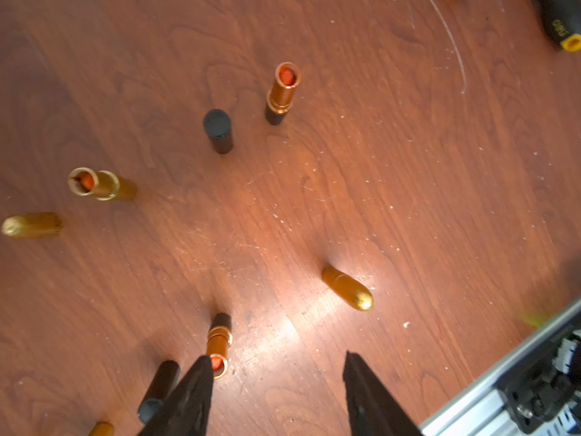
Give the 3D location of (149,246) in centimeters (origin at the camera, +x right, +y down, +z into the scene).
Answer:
(-12.6, 2.4, 21.3)

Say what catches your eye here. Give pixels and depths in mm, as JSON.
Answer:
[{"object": "wooden table", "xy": [428, 188], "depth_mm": 268}, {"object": "uncapped lipstick", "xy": [218, 344], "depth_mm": 182}, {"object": "black cap", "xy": [161, 389], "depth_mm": 185}]

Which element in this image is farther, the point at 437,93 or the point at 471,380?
the point at 471,380

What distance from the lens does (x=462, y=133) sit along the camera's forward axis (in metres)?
0.275

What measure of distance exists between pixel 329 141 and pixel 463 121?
15.5cm

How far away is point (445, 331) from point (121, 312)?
333 mm

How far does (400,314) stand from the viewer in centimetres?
26.5

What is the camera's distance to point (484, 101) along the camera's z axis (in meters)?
0.279

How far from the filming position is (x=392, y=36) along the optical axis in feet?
0.833

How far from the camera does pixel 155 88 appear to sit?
0.211 meters

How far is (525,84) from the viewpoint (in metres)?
0.289

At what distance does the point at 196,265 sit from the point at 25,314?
0.144m

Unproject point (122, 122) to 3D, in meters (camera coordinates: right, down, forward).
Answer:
(-0.145, -0.077, 0.207)

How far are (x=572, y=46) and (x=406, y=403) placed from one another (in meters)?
0.407

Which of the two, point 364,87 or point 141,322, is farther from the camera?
point 364,87

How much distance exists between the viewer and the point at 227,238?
0.743ft

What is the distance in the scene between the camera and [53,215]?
0.193 meters
